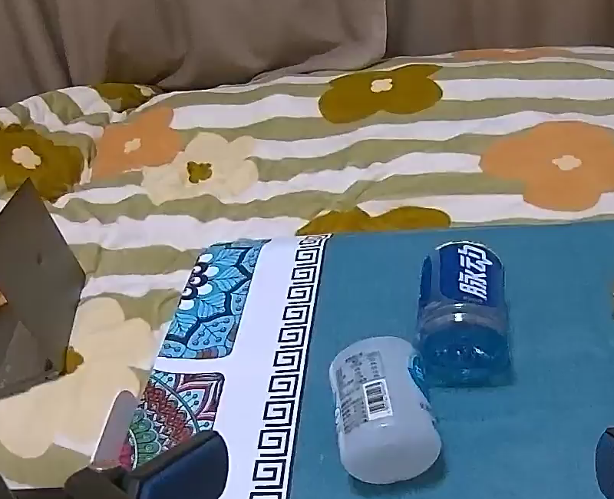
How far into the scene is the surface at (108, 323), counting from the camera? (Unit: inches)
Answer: That's 32.0in.
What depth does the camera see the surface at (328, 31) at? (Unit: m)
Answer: 1.395m, roughly.
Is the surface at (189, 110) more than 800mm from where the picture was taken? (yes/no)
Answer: Yes
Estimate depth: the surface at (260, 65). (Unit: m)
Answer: Around 1.505m.
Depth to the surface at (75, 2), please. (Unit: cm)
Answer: 140.0cm or so.
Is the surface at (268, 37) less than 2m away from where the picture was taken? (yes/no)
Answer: Yes
